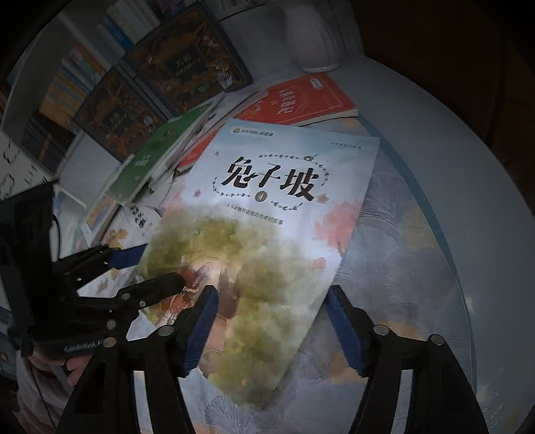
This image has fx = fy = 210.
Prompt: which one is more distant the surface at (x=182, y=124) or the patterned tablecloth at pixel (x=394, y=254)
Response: surface at (x=182, y=124)

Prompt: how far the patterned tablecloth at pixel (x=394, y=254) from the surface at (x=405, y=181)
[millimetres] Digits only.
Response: 65

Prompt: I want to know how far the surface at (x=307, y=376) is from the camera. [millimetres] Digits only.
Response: 99

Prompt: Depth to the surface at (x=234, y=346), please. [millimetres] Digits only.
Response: 114

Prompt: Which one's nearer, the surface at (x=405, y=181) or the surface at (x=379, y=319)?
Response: surface at (x=379, y=319)

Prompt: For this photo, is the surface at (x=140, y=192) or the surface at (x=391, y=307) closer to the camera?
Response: surface at (x=391, y=307)

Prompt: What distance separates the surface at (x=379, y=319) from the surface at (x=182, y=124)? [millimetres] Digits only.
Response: 390

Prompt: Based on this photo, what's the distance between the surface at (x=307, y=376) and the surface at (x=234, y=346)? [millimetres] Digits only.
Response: 48

